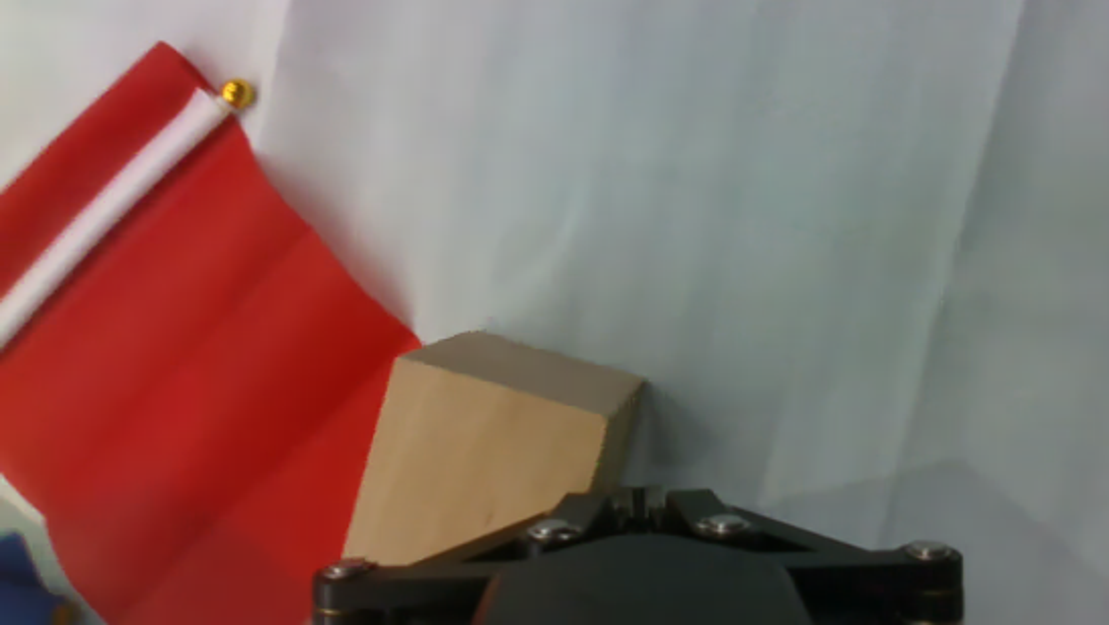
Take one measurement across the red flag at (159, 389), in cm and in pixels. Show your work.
Real size ≈ 13.3 cm
Edges: (25, 498), (330, 252)
Size in the image = √((330 - 25)² + (498 - 252)²) = 392 px
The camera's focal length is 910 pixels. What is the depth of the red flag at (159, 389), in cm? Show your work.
Distance = focal length × real size / size in the image = 910 × 13.3 / 392 = 30.9 cm
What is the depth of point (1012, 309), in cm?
27.3
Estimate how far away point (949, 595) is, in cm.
11.9
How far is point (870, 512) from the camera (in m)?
0.279
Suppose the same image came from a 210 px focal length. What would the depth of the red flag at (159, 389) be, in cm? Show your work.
Distance = focal length × real size / size in the image = 210 × 13.3 / 392 = 7.1 cm
